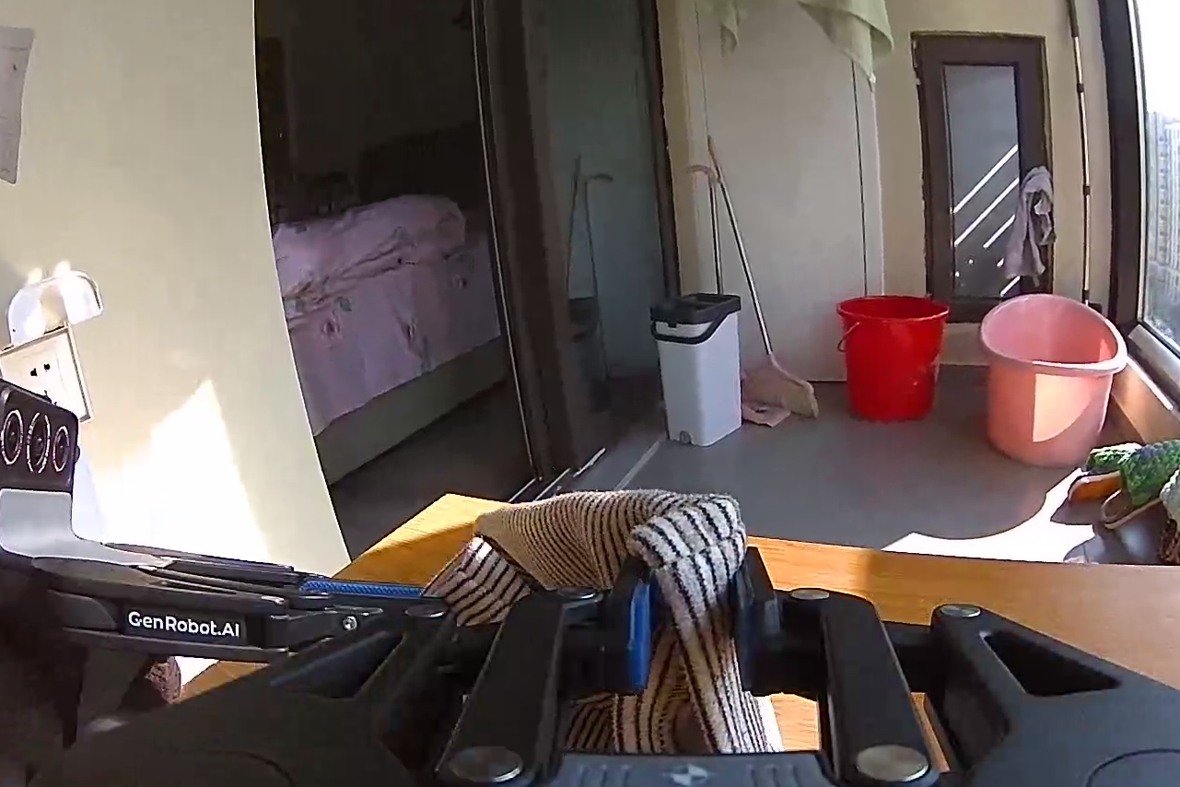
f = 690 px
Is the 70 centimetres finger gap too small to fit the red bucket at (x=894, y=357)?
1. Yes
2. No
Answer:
2.
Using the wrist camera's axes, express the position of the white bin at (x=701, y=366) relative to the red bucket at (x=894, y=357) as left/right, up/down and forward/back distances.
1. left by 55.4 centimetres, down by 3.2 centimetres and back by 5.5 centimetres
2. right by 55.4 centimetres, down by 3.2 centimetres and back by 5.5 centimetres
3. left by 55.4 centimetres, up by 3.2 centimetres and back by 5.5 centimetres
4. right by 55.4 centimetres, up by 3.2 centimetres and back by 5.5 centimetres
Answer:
1.
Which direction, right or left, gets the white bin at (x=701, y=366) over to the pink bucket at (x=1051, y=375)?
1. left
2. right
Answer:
2.
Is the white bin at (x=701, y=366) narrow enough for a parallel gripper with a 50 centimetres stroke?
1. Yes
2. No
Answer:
1.
